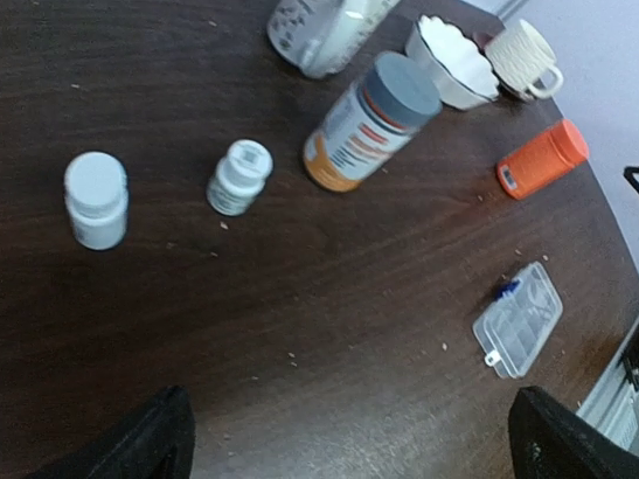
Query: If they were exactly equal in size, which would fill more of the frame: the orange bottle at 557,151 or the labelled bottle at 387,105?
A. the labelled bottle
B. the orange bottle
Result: A
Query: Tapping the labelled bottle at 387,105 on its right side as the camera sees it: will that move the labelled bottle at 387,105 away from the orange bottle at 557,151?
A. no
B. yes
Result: B
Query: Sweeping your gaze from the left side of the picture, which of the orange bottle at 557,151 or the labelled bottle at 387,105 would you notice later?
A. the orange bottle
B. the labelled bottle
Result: A
